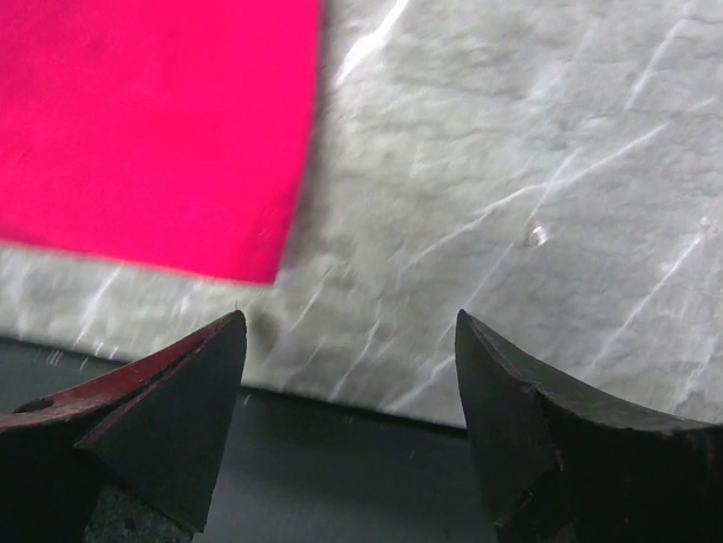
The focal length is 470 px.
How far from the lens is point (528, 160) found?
0.150 m

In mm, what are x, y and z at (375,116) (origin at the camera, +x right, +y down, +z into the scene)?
(4, -49, 146)

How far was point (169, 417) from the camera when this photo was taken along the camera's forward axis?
94 millimetres

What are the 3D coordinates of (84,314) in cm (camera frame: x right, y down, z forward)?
(-9.5, 1.5, 15.8)

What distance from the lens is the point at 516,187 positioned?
0.152 meters

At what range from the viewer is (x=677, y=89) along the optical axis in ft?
0.479

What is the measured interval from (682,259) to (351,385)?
0.401 ft

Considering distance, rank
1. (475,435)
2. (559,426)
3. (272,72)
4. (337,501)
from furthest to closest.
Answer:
(337,501) > (272,72) > (475,435) > (559,426)

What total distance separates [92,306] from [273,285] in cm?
6.2

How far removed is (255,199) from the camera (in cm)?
15.0

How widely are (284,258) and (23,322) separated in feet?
0.306

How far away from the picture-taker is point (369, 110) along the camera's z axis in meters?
0.146

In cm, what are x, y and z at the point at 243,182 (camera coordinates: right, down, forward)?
(-3.8, -2.8, 14.9)

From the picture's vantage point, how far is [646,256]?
15.7 cm

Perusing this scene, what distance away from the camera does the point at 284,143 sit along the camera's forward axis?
14.7 cm

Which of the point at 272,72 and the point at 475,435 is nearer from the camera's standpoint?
the point at 475,435

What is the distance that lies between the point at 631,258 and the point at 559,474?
114 mm

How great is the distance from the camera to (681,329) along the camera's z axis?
0.532 ft

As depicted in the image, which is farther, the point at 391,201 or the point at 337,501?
the point at 337,501

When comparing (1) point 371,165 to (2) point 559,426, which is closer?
(2) point 559,426

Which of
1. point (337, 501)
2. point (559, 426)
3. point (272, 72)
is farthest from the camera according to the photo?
point (337, 501)

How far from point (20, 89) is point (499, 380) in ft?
0.529

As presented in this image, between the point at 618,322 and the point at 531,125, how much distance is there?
0.075m
